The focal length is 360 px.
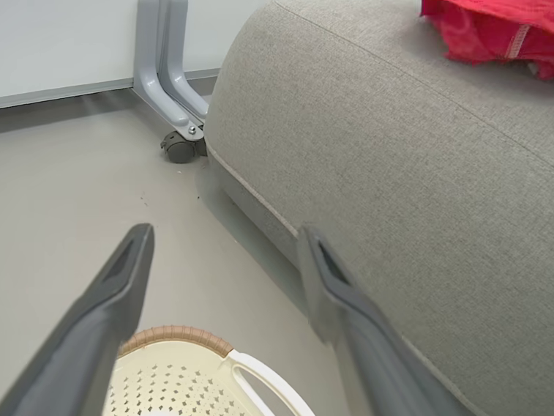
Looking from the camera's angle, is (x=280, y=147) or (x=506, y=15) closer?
(x=506, y=15)

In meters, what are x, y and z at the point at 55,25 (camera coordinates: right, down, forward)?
(-0.337, -0.284, 0.501)

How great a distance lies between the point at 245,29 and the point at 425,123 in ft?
0.810

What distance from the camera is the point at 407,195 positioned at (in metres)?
0.348

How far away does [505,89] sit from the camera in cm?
34.2

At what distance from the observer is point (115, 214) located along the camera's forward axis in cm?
51.5

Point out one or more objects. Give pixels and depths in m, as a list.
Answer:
- seat (442,185): 0.331 m
- grey castor (179,147): 0.637 m
- clothing (536,17): 0.308 m

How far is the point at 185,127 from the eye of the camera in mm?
637

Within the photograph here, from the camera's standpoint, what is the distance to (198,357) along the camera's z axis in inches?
11.41

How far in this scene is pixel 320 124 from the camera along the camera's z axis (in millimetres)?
387

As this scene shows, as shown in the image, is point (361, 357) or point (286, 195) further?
point (286, 195)

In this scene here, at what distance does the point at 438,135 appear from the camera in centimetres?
33.2

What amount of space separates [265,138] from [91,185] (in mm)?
303

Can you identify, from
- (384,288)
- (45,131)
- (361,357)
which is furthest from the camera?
(45,131)

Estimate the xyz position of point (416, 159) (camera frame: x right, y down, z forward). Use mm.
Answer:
(121, -43, 340)

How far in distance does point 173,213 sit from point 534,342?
0.457m

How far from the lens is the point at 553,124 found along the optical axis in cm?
32.3

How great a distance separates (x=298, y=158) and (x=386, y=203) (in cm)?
10.8
